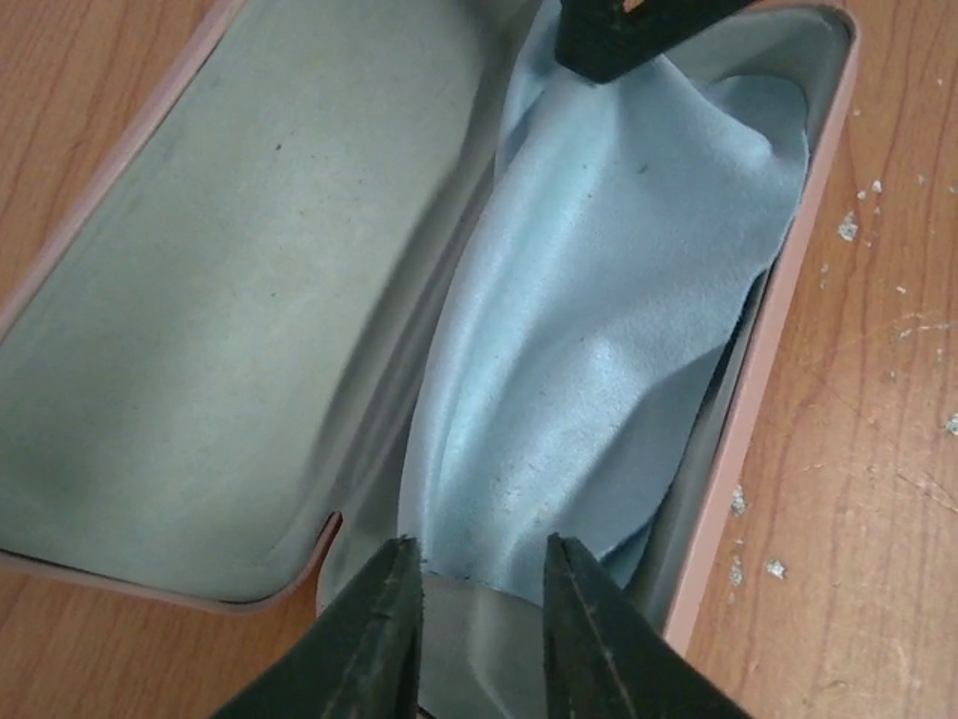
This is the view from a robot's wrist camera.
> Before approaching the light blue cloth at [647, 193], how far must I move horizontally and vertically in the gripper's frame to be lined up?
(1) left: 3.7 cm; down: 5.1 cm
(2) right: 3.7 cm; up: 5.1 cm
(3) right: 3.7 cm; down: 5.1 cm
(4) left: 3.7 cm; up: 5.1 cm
2
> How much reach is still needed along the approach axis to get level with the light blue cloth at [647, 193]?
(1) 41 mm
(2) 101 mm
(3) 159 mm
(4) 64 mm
4
